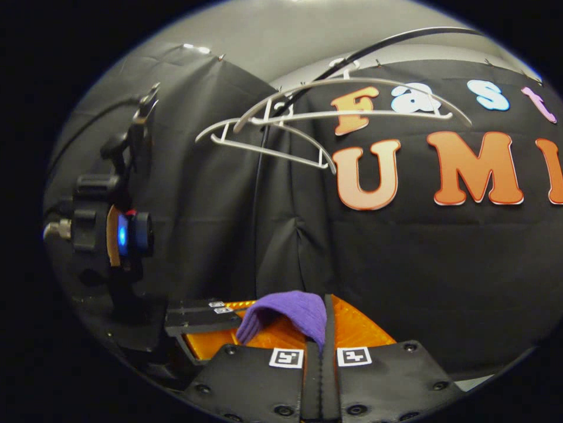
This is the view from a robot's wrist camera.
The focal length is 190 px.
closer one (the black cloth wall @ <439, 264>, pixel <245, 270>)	The black cloth wall @ <439, 264>
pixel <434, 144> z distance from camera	500 millimeters
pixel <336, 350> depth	64 millimeters
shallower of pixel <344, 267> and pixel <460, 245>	Pixel <460, 245>
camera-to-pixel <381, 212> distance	676 millimeters
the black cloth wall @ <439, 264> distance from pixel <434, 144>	519 millimeters
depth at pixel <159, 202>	620 millimeters
